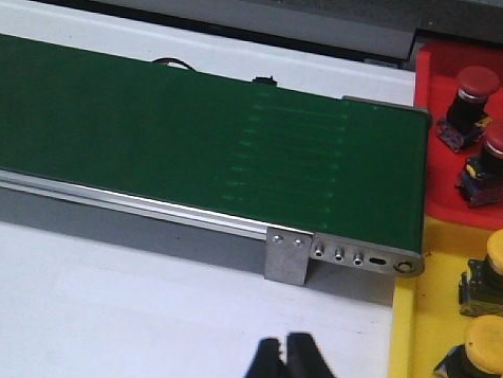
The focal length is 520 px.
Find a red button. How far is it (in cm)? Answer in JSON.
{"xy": [478, 82], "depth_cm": 46.8}
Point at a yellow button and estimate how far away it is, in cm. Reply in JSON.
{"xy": [497, 347], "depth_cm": 31.9}
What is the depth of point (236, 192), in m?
0.387
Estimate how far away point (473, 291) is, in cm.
39.5
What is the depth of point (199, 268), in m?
0.429
